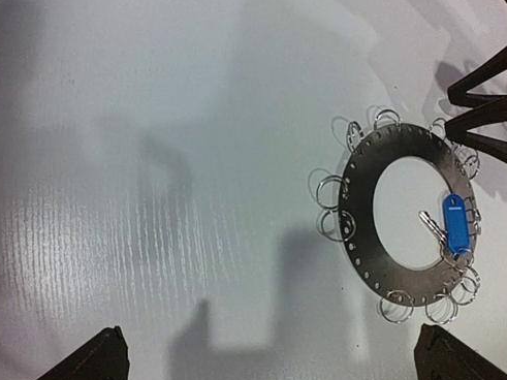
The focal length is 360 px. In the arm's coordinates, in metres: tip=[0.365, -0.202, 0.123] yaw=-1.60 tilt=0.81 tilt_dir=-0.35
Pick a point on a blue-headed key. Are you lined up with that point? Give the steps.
Blue-headed key: pixel (456, 226)
Going straight down, the gripper lands at: (210, 318)
Gap right in the picture: about 0.190 m
Gap up in the picture: about 0.055 m
Picture right, in the arm's axes = (cos(yaw), sin(yaw)) = (cos(-1.60), sin(-1.60)) = (-0.029, -1.000)
Picture up, in the arm's axes = (-sin(yaw), cos(yaw)) = (1.000, -0.029)
Move = gap right * picture right + gap up * picture up = 0.190 * (-0.029, -1.000) + 0.055 * (1.000, -0.029) = (0.049, -0.192) m
Goal = tip + move = (0.365, -0.202) + (0.049, -0.192) = (0.414, -0.394) m
Length of the move = sqrt(0.049^2 + (-0.192)^2) = 0.198 m
Lined up (within 0.02 m)? 0.198 >= 0.02, so no
